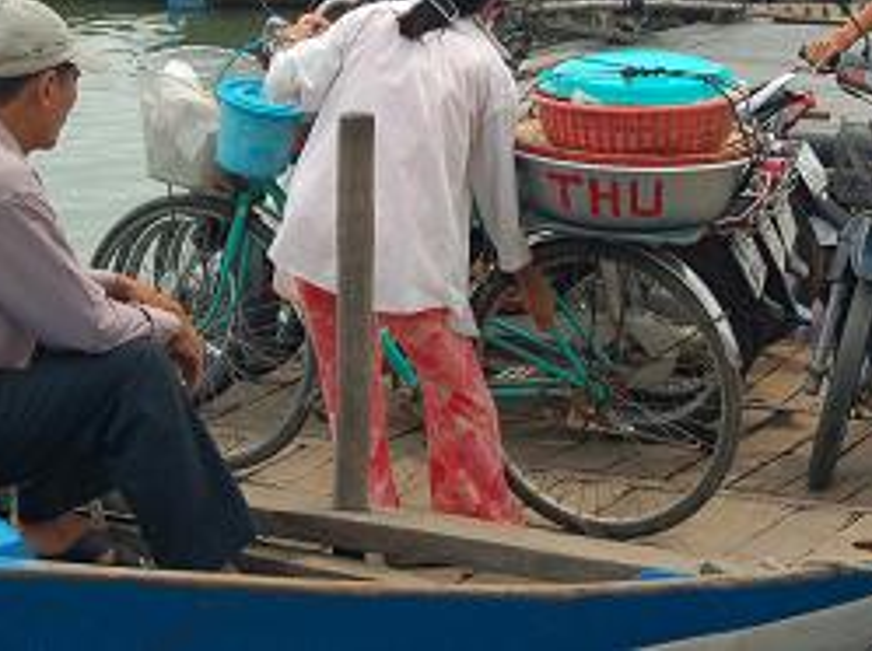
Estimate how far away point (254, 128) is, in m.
5.289
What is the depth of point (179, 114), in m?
5.582
